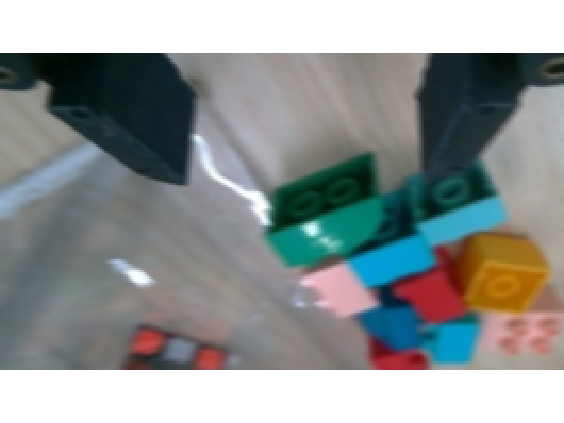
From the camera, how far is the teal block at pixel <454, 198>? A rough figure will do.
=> 0.16m.
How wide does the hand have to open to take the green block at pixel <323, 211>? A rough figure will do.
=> 0.05m.
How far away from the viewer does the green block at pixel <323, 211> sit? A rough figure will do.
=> 0.17m.
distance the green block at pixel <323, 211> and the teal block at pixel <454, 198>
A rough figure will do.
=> 0.05m.
